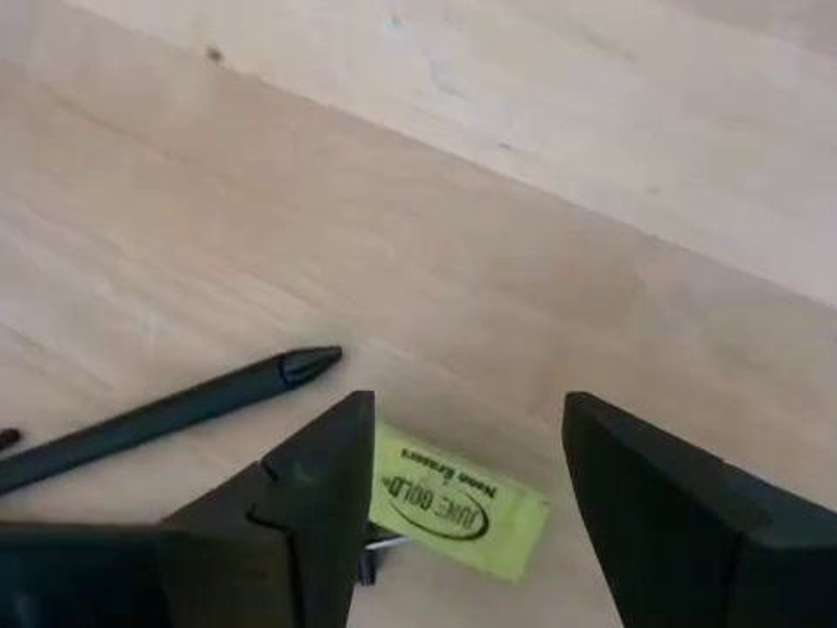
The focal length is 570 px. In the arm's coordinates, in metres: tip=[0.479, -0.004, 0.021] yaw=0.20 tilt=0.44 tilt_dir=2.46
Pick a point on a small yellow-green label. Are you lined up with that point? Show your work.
Small yellow-green label: at (452, 503)
Going straight down, the gripper lands at: (487, 395)
Error right in the image ≈ -0.007 m
Error up in the image ≈ -0.023 m
Image right, in the arm's axes = (cos(yaw), sin(yaw)) = (cos(0.20), sin(0.20)) = (0.980, 0.199)
Image up, in the arm's axes = (-sin(yaw), cos(yaw)) = (-0.199, 0.980)
Move = error right × image right + error up × image up = -0.007 × (0.980, 0.199) + (-0.023) × (-0.199, 0.980) = (-0.002, -0.024) m
New position = tip + move = (0.479, -0.004) + (-0.002, -0.024) = (0.477, -0.028) m
Length of the move = √((-0.002)² + (-0.024)²) = 0.024 m
Lined up (within 0.02 m)? 0.024 ≥ 0.02, so no
